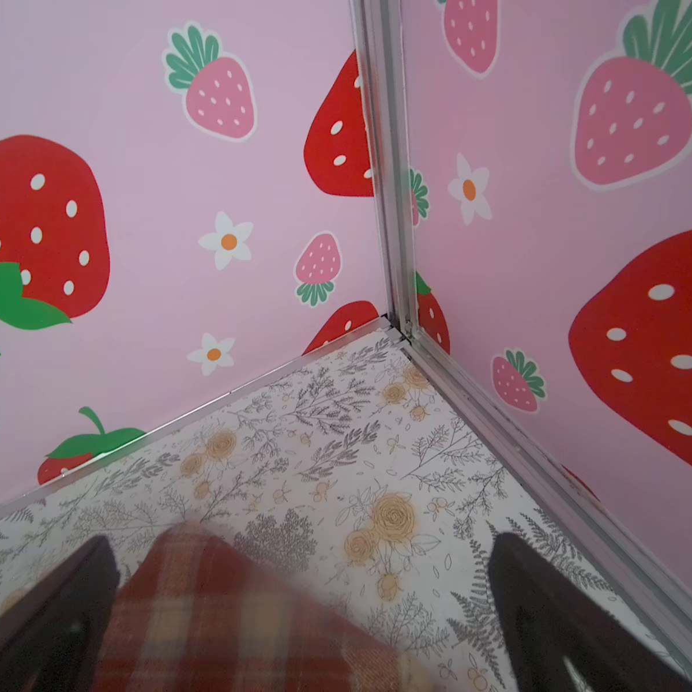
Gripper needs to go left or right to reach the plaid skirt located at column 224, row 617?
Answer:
In the photo, the plaid skirt located at column 224, row 617 is found to the left of the gripper.
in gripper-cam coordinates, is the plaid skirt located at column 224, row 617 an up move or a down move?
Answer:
Seen from the hand camera, aiming at the plaid skirt located at column 224, row 617 calls for a shift down.
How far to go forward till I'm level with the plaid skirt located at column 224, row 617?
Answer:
Along the gripper's pointing direction, the plaid skirt located at column 224, row 617 lies ahead of the fingertips by 12.8 centimetres.
